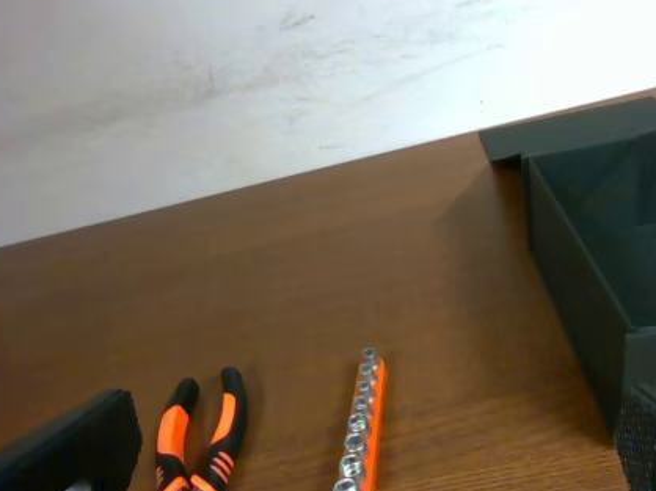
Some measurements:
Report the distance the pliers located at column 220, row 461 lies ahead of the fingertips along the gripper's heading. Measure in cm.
12.5 cm
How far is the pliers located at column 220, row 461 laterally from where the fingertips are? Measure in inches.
Left by 3.5 in
